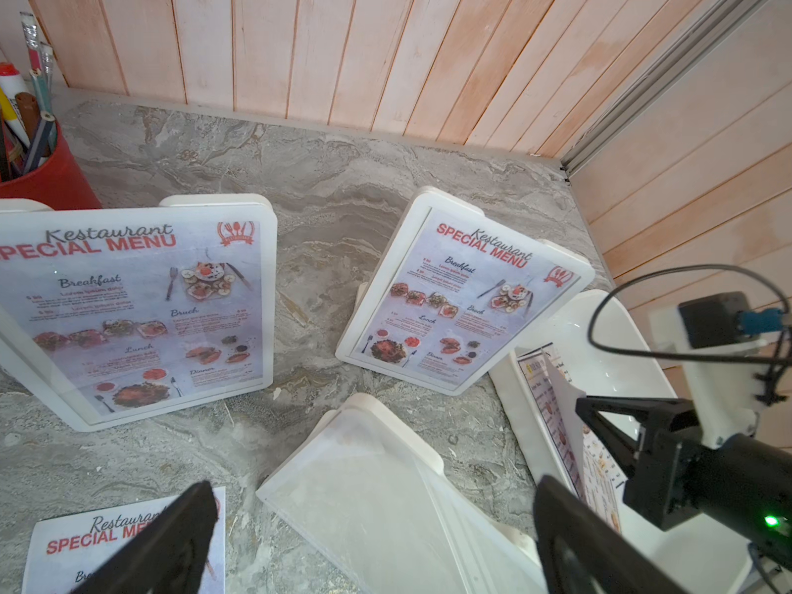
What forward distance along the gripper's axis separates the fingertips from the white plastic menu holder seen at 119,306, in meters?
0.119 meters

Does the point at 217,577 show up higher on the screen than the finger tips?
no

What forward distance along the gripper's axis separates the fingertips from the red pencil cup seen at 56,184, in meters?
0.219 meters

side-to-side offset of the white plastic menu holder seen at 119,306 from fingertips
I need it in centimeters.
left: 15.5 centimeters

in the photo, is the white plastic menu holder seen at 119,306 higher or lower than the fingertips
higher

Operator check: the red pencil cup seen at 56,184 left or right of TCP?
left

